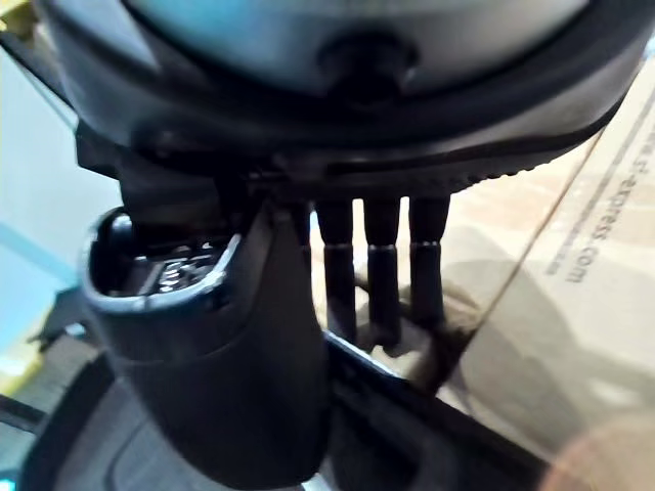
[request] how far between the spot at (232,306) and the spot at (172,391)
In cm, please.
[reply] 2.0
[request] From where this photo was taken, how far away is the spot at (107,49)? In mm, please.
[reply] 46
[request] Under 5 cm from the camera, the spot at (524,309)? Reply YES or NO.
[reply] NO
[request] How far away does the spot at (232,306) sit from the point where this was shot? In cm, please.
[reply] 4.9
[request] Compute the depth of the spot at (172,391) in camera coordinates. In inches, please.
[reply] 2.1
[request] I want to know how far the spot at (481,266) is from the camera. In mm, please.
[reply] 126
